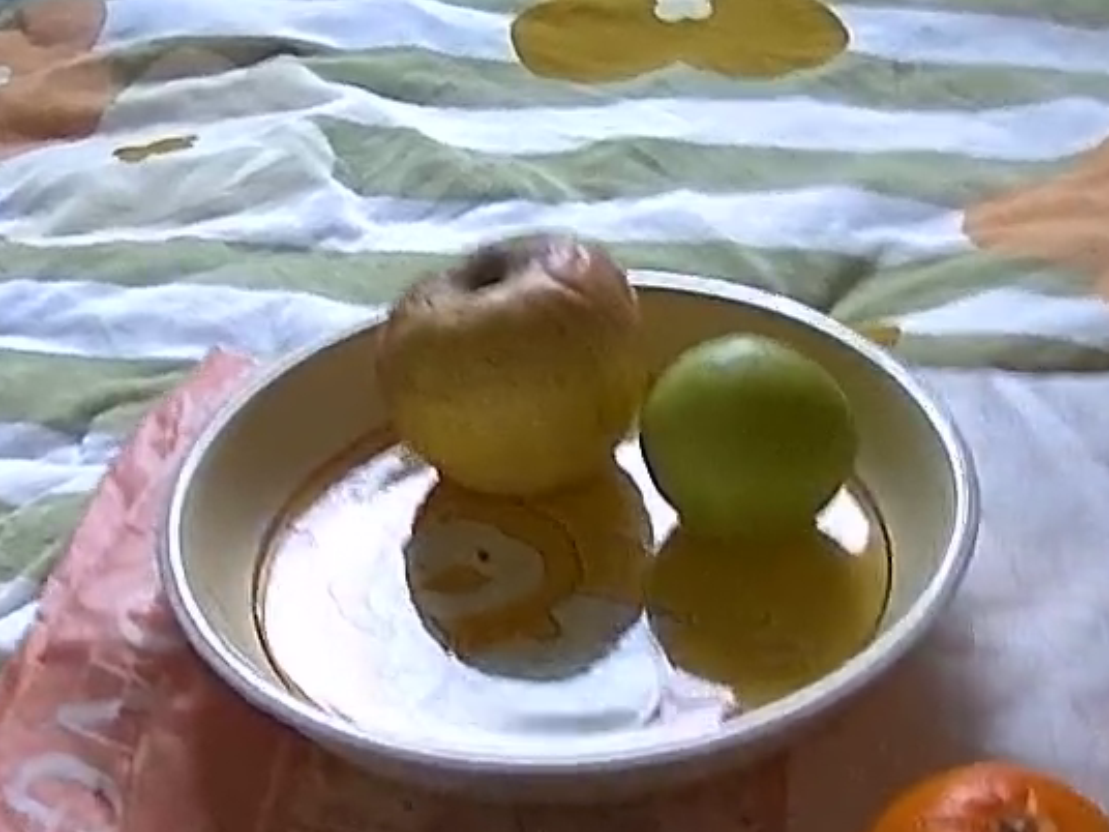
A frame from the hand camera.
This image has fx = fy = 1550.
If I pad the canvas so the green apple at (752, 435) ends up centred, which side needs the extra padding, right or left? right
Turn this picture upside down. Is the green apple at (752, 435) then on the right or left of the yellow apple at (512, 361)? left
